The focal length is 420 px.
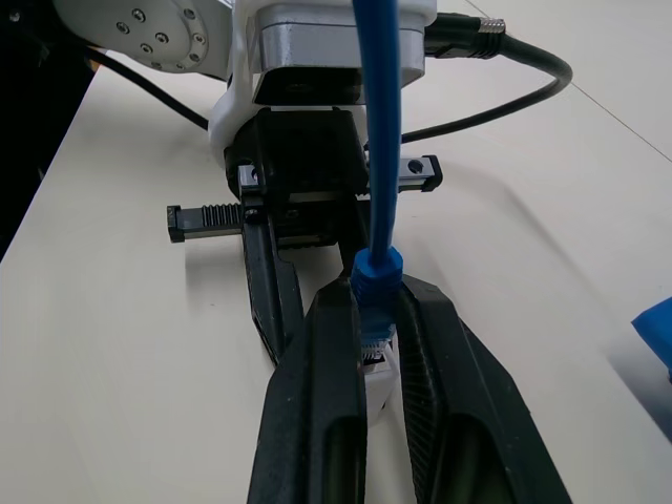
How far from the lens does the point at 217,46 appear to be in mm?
188

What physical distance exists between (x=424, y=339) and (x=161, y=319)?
5.28 inches

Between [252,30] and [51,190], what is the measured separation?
16.6 centimetres

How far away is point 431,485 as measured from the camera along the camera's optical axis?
0.065 metres

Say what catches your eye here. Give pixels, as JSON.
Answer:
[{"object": "cable", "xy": [378, 135]}]

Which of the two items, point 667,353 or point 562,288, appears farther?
point 562,288

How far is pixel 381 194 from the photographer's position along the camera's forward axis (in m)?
0.068

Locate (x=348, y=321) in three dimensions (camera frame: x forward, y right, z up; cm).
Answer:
(7.3, 0.3, -1.2)

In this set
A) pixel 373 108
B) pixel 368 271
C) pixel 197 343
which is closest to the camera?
pixel 373 108

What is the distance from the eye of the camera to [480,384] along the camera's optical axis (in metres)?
0.063

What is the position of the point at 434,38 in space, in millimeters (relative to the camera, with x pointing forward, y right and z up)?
(123, 31, 64)

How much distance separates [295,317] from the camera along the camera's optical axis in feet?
0.406

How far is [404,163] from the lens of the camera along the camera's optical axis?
16.0 centimetres

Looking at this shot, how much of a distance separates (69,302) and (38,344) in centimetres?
2.1

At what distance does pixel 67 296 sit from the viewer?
0.174 meters

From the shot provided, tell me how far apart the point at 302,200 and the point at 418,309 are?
7.3 cm

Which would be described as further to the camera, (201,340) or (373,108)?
(201,340)

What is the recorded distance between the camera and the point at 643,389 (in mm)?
174
